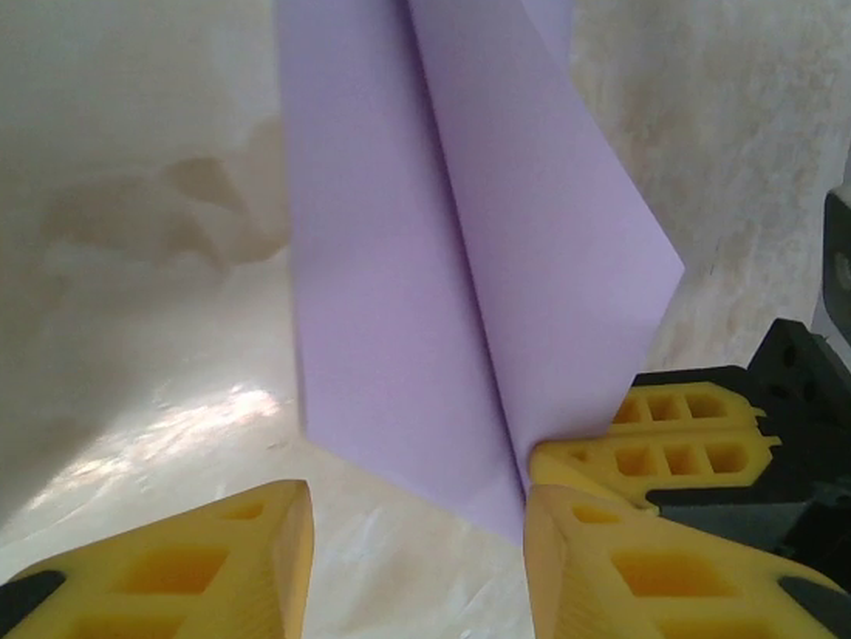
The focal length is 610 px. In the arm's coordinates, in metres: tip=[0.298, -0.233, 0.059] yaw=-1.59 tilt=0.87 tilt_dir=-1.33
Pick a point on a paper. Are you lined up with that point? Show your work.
Paper: pixel (404, 305)
Spot straight below the gripper: (252, 423)
Offset right in the image ≈ 0.043 m
Offset up in the image ≈ 0.016 m
Image right, in the arm's axes = (cos(yaw), sin(yaw)) = (cos(-1.59), sin(-1.59)) = (-0.019, -1.000)
Image up, in the arm's axes = (-sin(yaw), cos(yaw)) = (1.000, -0.019)
Move = offset right × image right + offset up × image up = 0.043 × (-0.019, -1.000) + 0.016 × (1.000, -0.019) = (0.015, -0.043) m
Goal = tip + move = (0.298, -0.233) + (0.015, -0.043) = (0.313, -0.276) m
Distance to move = √(0.015² + (-0.043)²) = 0.046 m
Lined up (within 0.02 m)? 0.046 ≥ 0.02, so no
